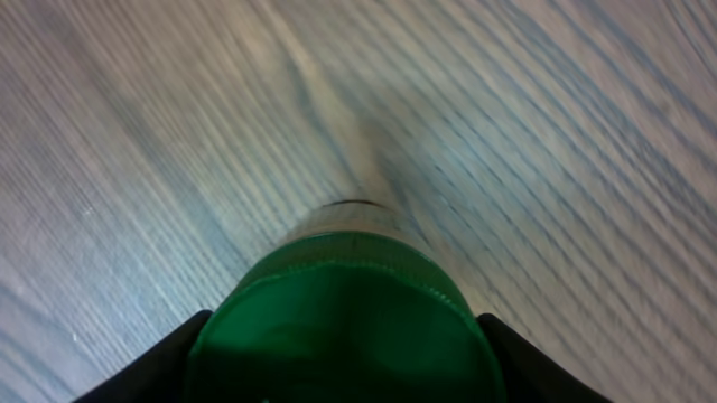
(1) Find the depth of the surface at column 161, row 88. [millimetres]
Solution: The surface at column 161, row 88 sits about 152 mm away.
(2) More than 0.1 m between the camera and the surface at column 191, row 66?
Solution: Yes
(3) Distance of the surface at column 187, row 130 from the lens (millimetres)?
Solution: That's 153 mm.
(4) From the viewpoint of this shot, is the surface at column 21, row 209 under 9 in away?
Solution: Yes
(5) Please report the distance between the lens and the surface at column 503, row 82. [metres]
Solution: I'd say 0.145 m.
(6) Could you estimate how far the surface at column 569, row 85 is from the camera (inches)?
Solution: Approximately 5.6 in.
